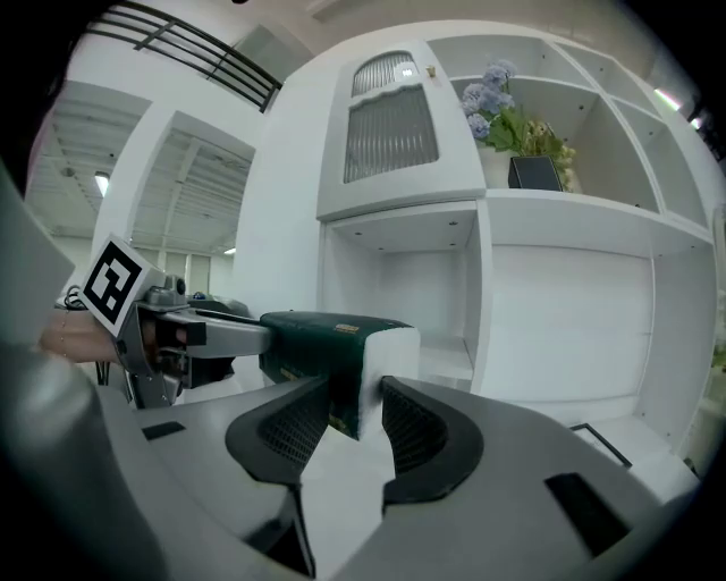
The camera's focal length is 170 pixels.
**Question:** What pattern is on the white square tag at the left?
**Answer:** It has a blocky black-and-white marker pattern.

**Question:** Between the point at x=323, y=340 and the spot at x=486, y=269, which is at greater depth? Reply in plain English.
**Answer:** The spot at x=486, y=269 lies farther out.

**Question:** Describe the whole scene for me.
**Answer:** A gripper with black textured pads is in the foreground, with a dark green book between its jaws and another gripper-like device reaching in from the left. Behind them stands a white shelving unit with a ribbed glass door and a flower arrangement on a shelf. The space around it is bright, with white walls and a dark railing at the upper left.

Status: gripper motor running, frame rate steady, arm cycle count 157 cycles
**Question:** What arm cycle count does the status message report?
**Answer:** 157 cycles

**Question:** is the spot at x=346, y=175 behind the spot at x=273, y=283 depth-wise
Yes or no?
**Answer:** no

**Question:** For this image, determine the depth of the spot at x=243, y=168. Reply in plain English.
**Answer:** About 158.0 cm.

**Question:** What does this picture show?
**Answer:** It shows a wide-angle view of a dark green book between gripper jaws in front of a white shelving unit.

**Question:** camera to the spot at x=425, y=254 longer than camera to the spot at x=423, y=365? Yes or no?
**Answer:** yes

